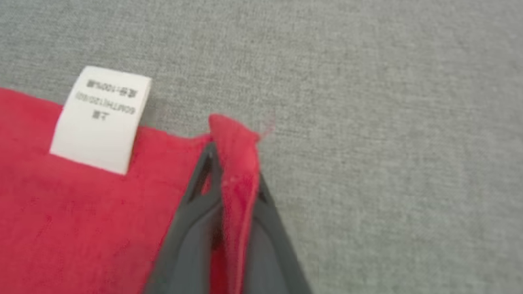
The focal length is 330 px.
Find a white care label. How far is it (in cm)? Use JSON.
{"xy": [102, 119], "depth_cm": 9.9}
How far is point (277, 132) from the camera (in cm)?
11.6
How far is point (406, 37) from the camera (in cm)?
14.4
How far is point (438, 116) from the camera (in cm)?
12.4
